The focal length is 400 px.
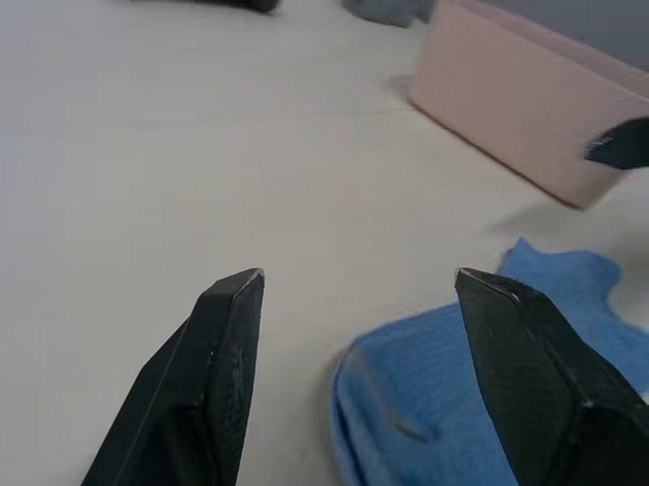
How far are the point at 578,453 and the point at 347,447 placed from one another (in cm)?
8.7

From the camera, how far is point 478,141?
0.404 m

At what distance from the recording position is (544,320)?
67 mm

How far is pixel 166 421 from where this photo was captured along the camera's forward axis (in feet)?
0.180

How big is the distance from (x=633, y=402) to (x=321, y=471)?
9.7 cm

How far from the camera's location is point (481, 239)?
0.276m

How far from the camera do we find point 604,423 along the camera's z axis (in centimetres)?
5.4

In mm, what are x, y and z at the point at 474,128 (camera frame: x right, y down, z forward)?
(152, -111, 403)

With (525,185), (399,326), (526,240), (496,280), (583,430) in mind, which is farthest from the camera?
(525,185)

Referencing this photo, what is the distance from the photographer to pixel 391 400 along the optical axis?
0.483 ft

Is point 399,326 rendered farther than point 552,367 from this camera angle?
Yes

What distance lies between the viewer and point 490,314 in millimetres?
81

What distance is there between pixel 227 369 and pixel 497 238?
0.259 m

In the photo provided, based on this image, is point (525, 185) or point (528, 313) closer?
point (528, 313)

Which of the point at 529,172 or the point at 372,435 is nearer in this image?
the point at 372,435

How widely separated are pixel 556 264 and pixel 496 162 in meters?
0.163

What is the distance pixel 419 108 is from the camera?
0.446 meters

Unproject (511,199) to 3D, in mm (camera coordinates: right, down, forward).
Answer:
(160, -34, 341)

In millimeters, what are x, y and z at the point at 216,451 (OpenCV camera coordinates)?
(-16, 32, 61)

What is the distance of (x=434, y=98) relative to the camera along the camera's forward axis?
42.3 centimetres

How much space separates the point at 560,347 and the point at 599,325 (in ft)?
0.681

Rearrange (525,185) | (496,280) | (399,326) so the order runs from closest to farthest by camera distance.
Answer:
(496,280) < (399,326) < (525,185)
